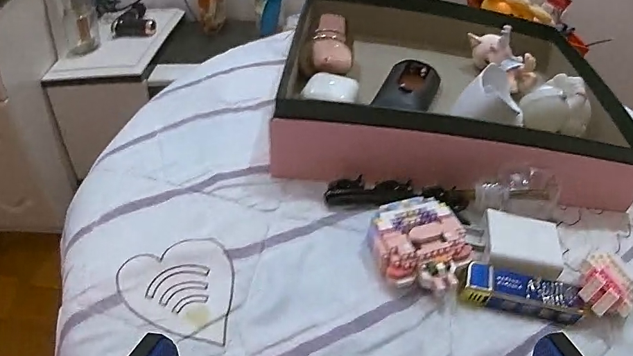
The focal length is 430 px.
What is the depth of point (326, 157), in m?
0.266
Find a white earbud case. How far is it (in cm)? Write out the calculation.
Location: (331, 87)
Edge pixels: (306, 84), (358, 90)
Apparent size = √((358 − 306)² + (90 − 84)²) = 52 px
Physical size ≈ 4.1 cm
Depth = focal length × physical size ÷ apparent size = 430 × 4.1 ÷ 52 = 33.9 cm
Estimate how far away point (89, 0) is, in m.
0.831
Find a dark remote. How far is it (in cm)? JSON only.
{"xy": [408, 84], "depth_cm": 34.9}
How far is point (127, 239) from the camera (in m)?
0.223
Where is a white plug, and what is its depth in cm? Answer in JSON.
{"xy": [491, 98], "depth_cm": 27.7}
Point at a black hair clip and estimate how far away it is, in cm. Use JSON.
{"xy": [362, 191], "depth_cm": 26.3}
